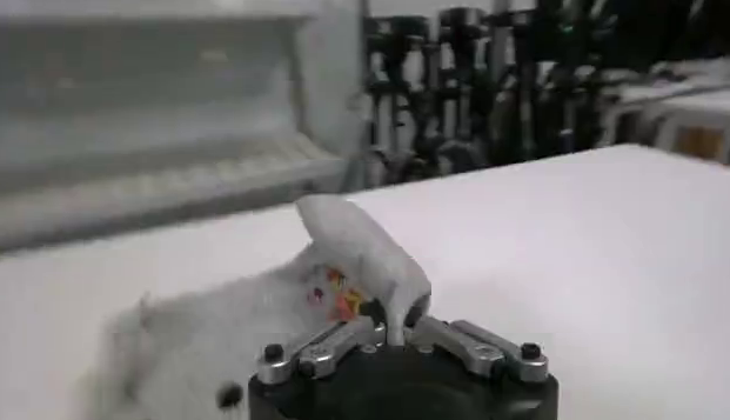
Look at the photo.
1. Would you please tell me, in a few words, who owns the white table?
Sorry, the photo can't show that.
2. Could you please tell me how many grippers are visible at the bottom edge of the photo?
There is one gripper visible at the bottom edge.
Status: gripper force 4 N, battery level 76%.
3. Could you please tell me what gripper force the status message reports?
The reported gripper force is 4 N.
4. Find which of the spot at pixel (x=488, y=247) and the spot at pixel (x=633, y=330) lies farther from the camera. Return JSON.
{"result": "spot at pixel (x=488, y=247)"}
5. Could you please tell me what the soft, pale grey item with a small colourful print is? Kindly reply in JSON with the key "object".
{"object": "a piece of fabric, possibly a garment"}
